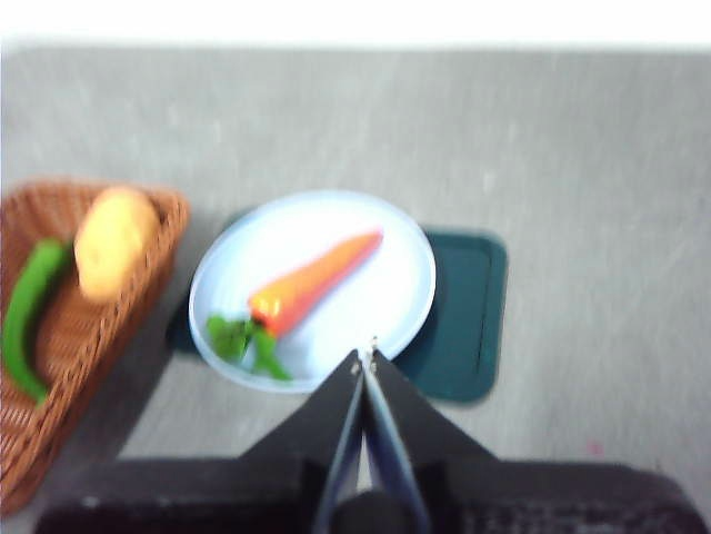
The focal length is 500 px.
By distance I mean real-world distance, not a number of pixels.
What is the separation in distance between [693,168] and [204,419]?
506mm

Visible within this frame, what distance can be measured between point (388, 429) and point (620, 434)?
12.06 inches

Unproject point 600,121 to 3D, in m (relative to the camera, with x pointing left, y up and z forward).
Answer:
(-0.264, 0.161, 0.564)

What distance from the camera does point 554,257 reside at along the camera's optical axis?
1.449ft

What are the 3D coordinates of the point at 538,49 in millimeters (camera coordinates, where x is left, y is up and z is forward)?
(-234, 291, 678)

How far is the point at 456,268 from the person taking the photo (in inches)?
17.34

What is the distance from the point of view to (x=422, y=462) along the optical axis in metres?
0.076

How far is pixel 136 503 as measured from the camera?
0.052m

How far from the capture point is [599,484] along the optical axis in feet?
0.179

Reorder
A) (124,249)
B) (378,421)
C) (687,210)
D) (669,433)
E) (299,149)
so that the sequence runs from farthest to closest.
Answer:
(299,149) → (687,210) → (124,249) → (669,433) → (378,421)

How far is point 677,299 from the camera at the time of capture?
39.9cm

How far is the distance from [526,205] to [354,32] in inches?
16.46

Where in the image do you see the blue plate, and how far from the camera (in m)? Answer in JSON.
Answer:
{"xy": [394, 317], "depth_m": 0.404}

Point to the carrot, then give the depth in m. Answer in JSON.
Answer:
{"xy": [312, 282], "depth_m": 0.401}

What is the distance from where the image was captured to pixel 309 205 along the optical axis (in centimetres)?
47.5

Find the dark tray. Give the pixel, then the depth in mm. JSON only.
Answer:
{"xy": [467, 323], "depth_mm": 401}

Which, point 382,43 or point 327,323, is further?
point 382,43

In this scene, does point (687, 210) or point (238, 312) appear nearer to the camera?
point (238, 312)

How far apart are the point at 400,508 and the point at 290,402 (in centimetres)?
31.1

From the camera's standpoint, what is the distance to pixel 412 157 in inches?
22.05
